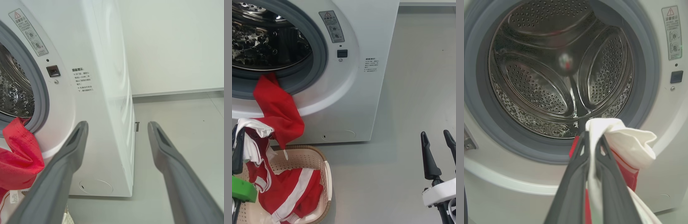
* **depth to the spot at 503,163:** 290 mm
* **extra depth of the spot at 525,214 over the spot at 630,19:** 168 mm
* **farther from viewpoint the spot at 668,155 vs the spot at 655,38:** The spot at 668,155
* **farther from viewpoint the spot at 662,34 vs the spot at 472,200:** The spot at 472,200
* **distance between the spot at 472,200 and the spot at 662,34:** 429 mm
